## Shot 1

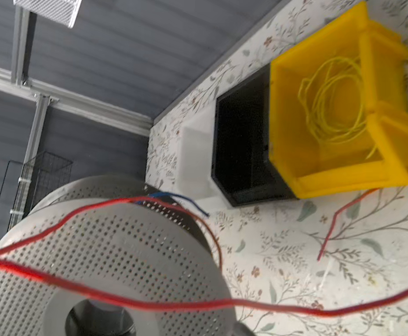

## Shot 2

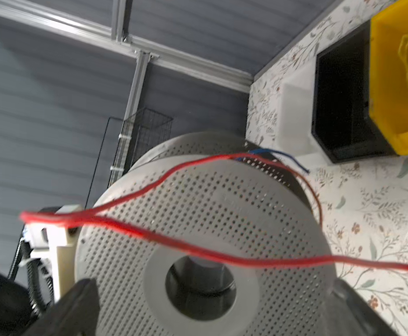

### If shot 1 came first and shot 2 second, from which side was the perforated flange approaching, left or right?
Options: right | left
left

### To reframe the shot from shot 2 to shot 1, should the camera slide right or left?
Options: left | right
right

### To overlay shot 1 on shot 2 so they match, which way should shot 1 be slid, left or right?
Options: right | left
right

